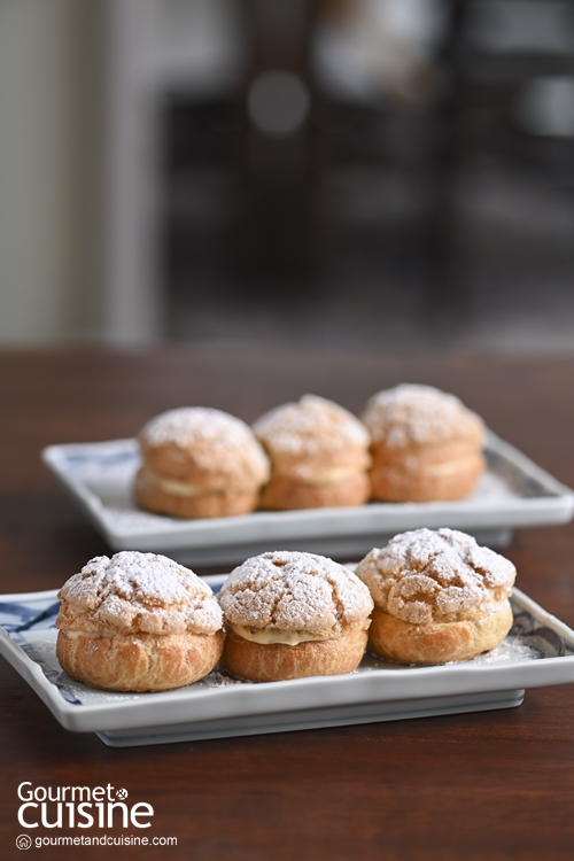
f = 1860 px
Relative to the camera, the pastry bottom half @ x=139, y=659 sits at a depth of 67.6 centimetres.
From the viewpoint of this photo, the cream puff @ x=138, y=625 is 67.9 centimetres away.
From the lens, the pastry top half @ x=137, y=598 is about 68.3 centimetres away.
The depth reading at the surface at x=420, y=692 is 68.4 centimetres.
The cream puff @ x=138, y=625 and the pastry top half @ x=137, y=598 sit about 1.0 centimetres from each other.
